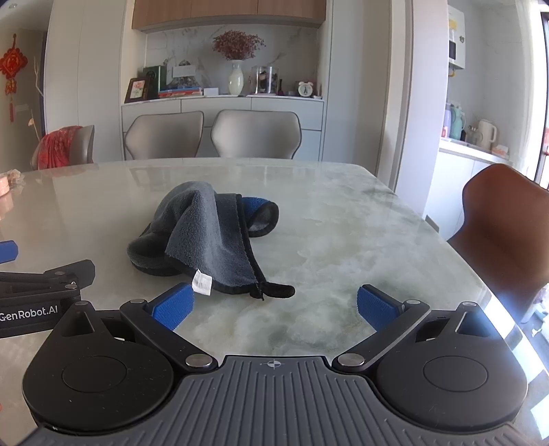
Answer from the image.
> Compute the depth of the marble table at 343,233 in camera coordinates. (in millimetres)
378 millimetres
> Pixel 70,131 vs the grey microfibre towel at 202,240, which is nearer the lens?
The grey microfibre towel at 202,240
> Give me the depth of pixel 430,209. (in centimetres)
157.7 centimetres
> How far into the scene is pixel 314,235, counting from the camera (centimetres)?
37.1 centimetres
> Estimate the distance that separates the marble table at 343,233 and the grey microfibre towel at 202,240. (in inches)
8.7 inches
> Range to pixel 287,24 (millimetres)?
1384 millimetres
